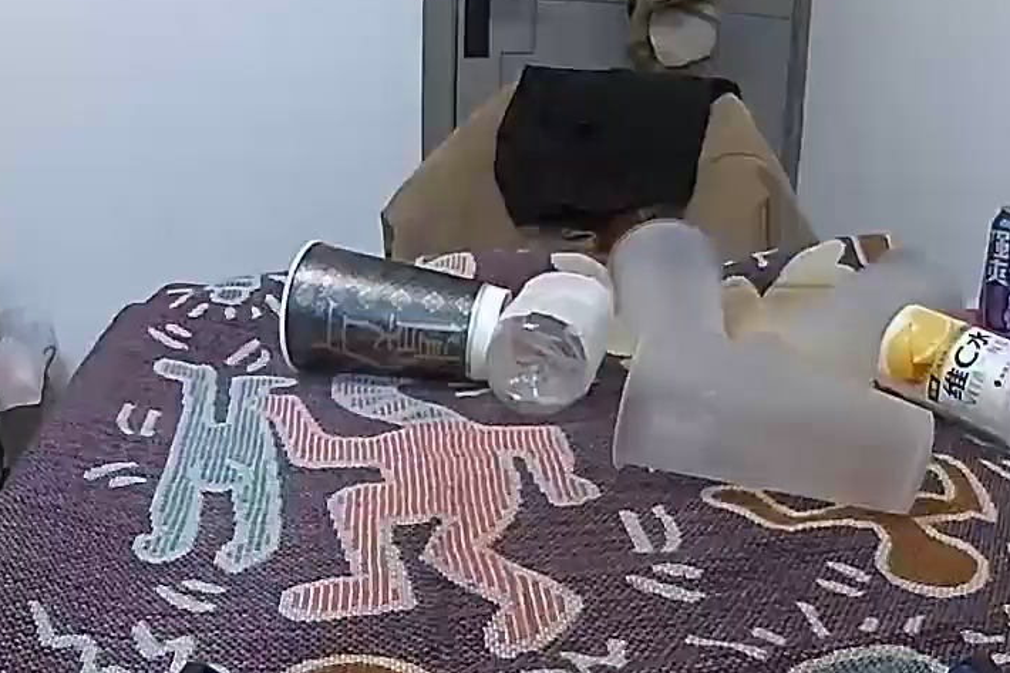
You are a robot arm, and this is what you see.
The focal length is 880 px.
From the camera's view, which way should the frosted plastic cup seen at (746, 414) not be slid if it is meant to get closer to the plastic bottle seen at (983, 382) sideways: left or right?
Answer:
left
Suppose each object is pasted where the other one was. Is the frosted plastic cup seen at (746, 414) now to the left or right of the dark printed cup seen at (359, 310)?
Answer:
left
If the wrist camera were aimed at the dark printed cup seen at (359, 310), which way should it pan to aim at the plastic bottle seen at (983, 382), left or right?
Answer:
right
If the photo were read like a map with north at the top, which of the dark printed cup seen at (359, 310) or the frosted plastic cup seen at (746, 414) would be further north?
Answer:
the dark printed cup
